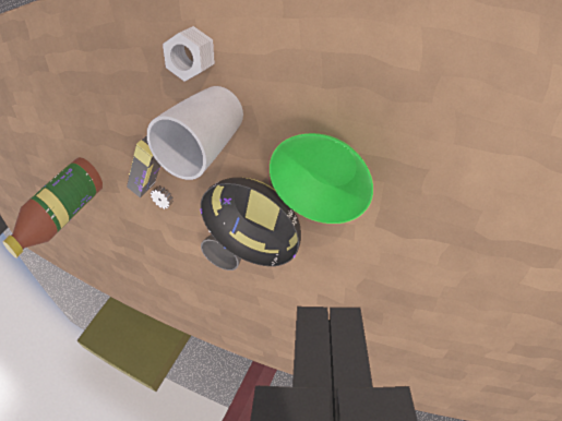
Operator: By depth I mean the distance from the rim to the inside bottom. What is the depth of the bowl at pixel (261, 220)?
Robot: 3.2 centimetres
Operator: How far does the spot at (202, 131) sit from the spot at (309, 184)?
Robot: 11.1 centimetres
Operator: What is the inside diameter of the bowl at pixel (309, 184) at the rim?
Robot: 8.5 centimetres
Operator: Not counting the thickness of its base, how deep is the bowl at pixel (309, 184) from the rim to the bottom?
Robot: 2.8 centimetres
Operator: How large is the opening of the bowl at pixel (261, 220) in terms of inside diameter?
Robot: 10.9 centimetres
